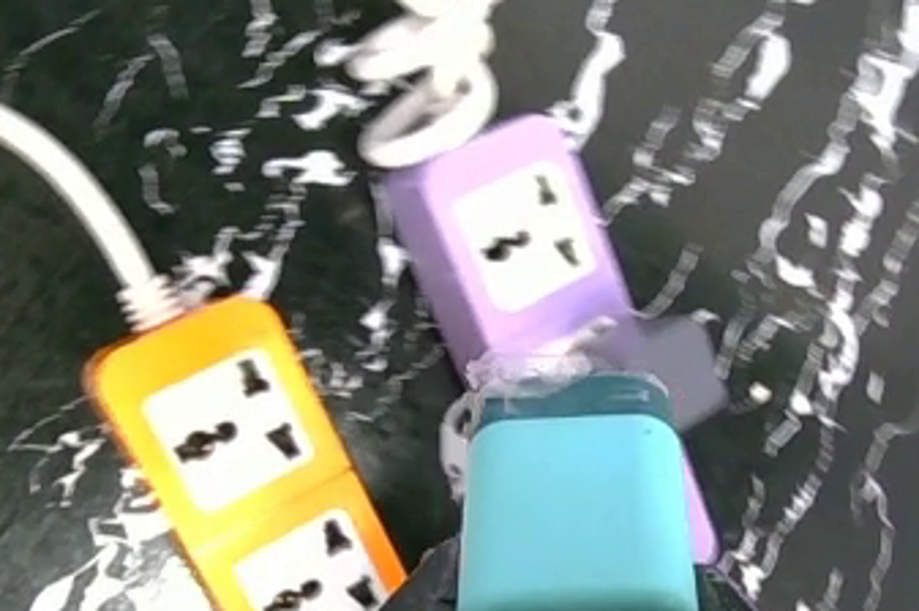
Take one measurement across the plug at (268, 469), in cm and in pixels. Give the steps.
Actual span ≈ 4.8 cm
Edges: (174, 526), (333, 431)
Span in pixels = sqrt((333 - 174)^2 + (526 - 431)^2) = 185 px
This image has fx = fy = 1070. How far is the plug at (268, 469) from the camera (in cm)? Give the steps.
Distance from the camera = focal length * actual span / span in pixels = 1070 * 4.8 / 185 = 27.8 cm
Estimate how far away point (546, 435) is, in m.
0.127
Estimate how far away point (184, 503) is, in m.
0.275
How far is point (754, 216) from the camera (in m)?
0.398
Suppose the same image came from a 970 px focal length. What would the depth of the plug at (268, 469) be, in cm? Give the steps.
Distance from the camera = focal length * actual span / span in pixels = 970 * 4.8 / 185 = 25.2 cm
